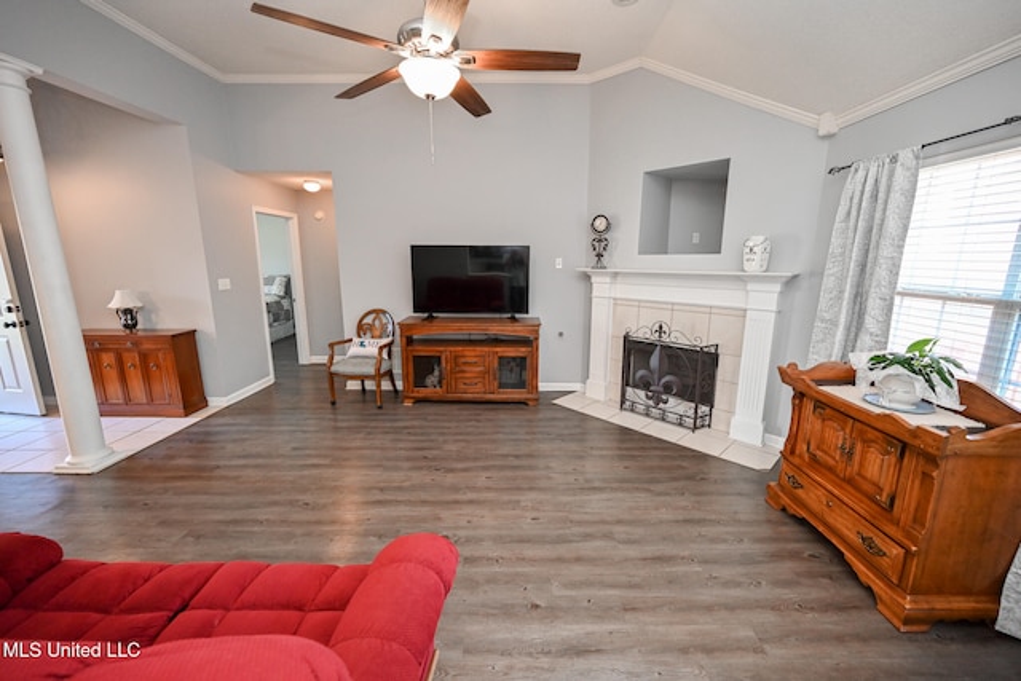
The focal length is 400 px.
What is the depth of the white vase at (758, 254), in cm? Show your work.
Edges: (756, 235), (756, 273)
Actual span ≈ 28.1 cm
Span in the image = 273 − 235 = 38 px
Depth = focal length × actual span / span in the image = 400 × 28.1 / 38 = 295.8 cm
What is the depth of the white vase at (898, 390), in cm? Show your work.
Edges: (875, 386), (920, 386)
Actual span ≈ 20.0 cm
Span in the image = 920 − 875 = 45 px
Depth = focal length × actual span / span in the image = 400 × 20.0 / 45 = 177.8 cm
